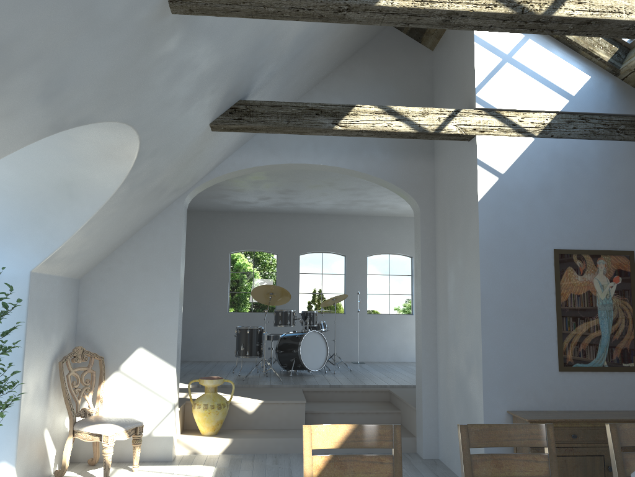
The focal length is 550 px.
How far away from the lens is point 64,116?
9.86 feet

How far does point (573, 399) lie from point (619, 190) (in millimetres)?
1892

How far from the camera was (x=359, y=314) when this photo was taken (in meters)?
11.0

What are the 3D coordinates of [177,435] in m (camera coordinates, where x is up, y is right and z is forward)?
(-2.08, -1.48, 5.84)

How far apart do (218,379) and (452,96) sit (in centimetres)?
389

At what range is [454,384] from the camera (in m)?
5.32

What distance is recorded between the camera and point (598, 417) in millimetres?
4382

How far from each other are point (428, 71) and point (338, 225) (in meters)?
5.28

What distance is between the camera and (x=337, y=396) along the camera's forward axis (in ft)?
24.1

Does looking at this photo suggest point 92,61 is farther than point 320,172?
No

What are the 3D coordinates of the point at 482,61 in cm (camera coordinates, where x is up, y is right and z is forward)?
(160, 150, 498)

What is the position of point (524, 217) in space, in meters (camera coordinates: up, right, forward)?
(0.19, 1.82, 4.83)

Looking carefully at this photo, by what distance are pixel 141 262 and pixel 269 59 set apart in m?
2.57

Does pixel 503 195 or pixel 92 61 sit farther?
pixel 503 195

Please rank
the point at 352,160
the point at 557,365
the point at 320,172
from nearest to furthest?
the point at 557,365
the point at 352,160
the point at 320,172

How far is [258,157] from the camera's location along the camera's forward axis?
6.00 metres

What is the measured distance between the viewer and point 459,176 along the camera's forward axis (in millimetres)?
5325

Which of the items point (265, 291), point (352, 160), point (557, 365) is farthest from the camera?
point (265, 291)

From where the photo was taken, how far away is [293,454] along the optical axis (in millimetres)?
5865

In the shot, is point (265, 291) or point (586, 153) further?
point (265, 291)

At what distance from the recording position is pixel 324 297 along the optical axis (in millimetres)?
11131

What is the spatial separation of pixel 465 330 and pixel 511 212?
114 cm

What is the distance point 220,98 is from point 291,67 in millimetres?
951
